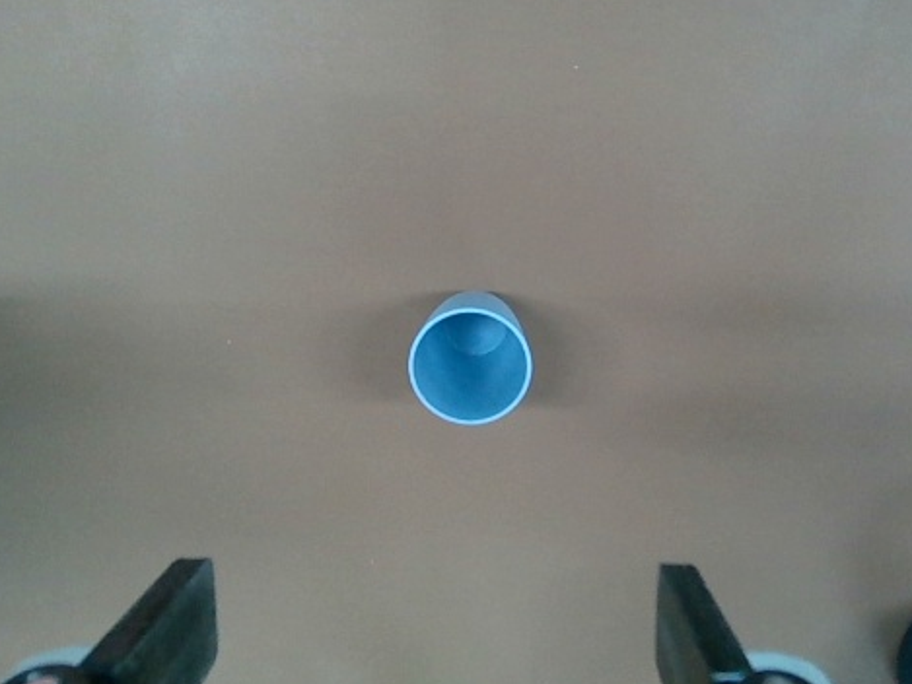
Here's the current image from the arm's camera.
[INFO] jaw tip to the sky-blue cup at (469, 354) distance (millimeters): 420
